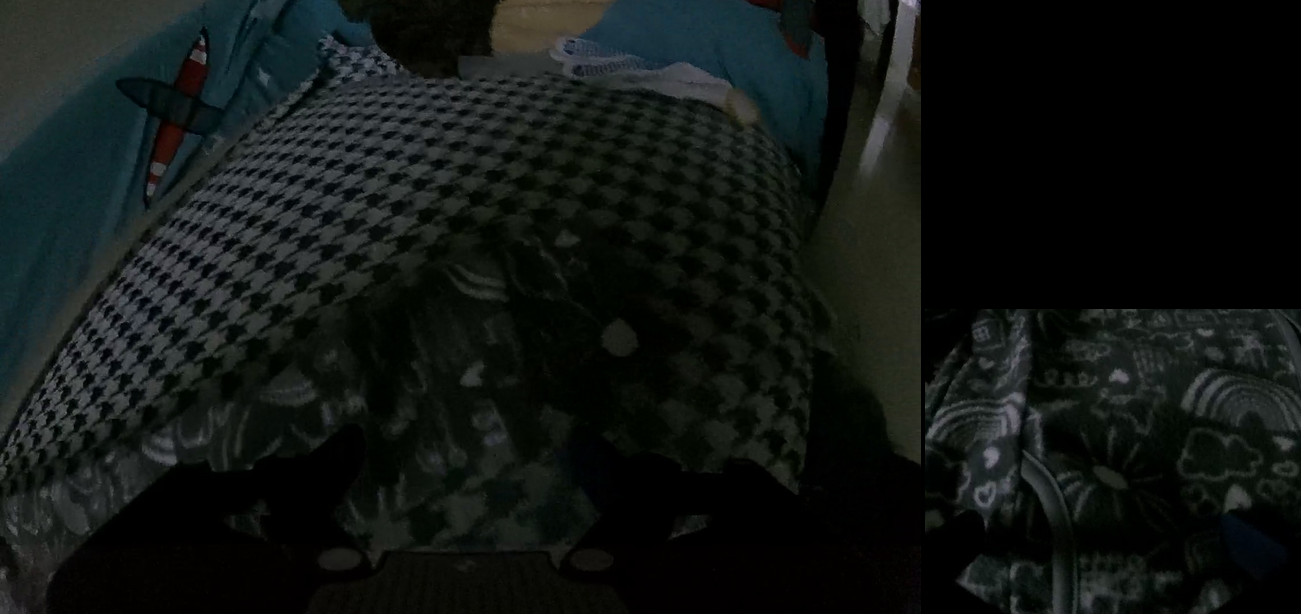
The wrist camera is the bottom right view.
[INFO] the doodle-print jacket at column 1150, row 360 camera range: 19.5cm
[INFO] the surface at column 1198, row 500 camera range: 17.0cm
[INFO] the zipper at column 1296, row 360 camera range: 19.4cm
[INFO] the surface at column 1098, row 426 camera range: 17.3cm
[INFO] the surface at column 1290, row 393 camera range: 18.7cm
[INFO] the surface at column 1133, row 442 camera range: 17.4cm
